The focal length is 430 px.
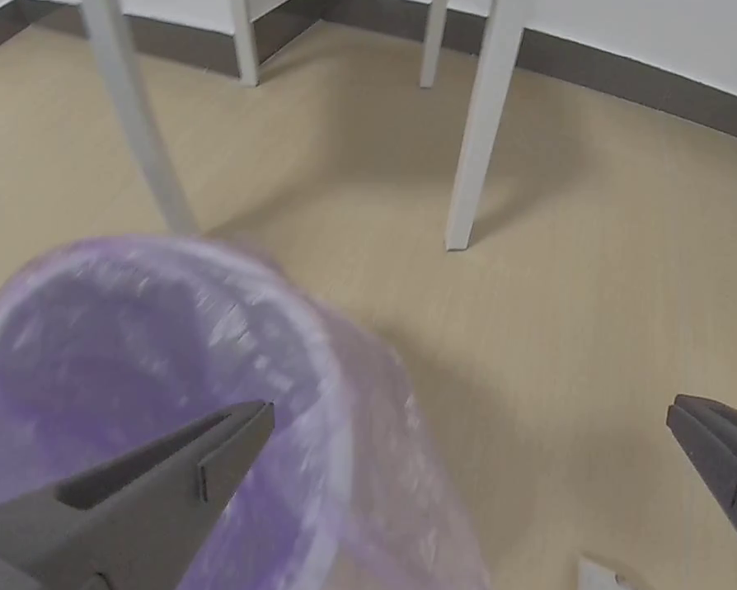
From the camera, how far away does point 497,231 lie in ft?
1.802

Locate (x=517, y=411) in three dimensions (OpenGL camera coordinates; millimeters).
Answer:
(149, -125, -431)

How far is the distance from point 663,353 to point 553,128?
432 millimetres

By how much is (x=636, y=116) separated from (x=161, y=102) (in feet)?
3.003

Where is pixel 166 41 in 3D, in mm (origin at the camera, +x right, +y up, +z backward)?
(-425, 467, -732)

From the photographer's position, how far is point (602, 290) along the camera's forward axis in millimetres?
497

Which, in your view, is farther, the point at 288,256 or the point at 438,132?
the point at 438,132

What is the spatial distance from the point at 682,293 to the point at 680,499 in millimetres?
274

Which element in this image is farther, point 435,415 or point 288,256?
point 288,256

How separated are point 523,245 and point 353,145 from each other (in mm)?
303

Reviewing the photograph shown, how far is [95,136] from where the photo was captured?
2.162ft

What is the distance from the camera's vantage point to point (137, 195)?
589 millimetres

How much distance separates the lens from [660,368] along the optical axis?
437mm

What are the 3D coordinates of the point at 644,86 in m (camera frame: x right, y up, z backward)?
(0.550, 0.407, -0.671)

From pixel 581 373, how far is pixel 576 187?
0.303 metres

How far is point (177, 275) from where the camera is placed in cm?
23.5

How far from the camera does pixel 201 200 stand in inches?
23.01

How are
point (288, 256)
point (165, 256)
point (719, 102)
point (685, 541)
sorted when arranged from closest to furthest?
1. point (165, 256)
2. point (685, 541)
3. point (288, 256)
4. point (719, 102)

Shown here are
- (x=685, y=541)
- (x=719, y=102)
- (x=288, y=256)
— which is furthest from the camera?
(x=719, y=102)

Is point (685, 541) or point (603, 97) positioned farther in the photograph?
point (603, 97)

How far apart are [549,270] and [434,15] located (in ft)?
1.491

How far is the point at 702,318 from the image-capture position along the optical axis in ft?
1.518

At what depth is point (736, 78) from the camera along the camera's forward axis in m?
0.562
